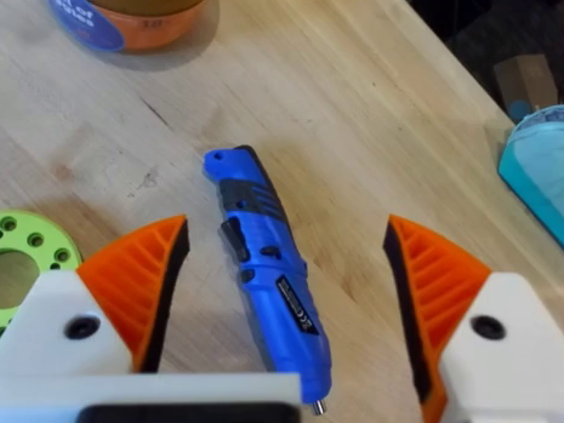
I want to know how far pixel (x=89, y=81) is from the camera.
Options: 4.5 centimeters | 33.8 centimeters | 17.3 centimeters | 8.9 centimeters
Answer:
33.8 centimeters
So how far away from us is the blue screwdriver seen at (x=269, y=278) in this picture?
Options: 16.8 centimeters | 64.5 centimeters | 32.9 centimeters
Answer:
32.9 centimeters
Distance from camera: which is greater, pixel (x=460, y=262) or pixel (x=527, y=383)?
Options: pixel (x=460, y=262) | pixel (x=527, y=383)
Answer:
pixel (x=460, y=262)
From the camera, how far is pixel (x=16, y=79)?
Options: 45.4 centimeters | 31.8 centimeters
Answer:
31.8 centimeters
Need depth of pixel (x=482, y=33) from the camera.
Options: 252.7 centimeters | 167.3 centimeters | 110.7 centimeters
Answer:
167.3 centimeters
